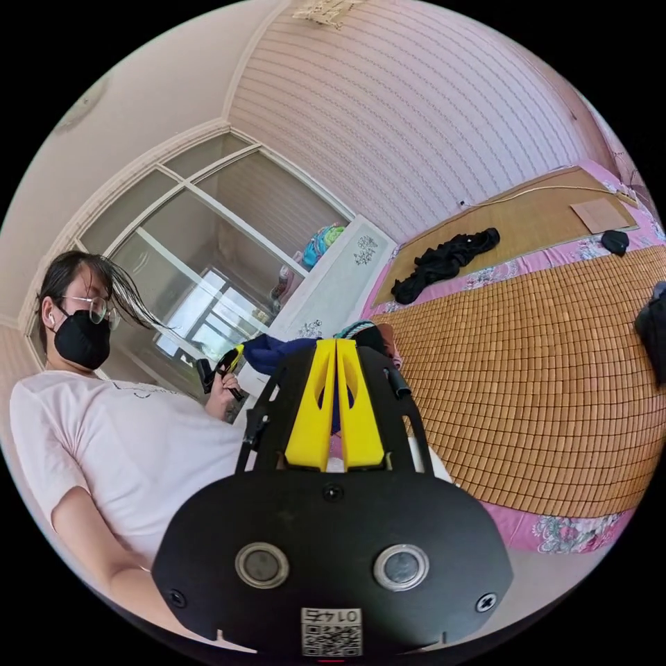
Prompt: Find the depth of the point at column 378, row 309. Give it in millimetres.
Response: 1483 mm or so.

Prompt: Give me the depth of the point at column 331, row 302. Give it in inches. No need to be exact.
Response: Roughly 60 in from the viewpoint.

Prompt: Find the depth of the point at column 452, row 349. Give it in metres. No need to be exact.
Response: The depth is 0.72 m.

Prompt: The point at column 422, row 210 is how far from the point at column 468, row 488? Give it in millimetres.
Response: 2034 mm or so.

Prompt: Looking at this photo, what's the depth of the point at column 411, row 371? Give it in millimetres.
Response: Looks like 835 mm.

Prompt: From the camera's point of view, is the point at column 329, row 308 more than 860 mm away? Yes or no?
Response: yes

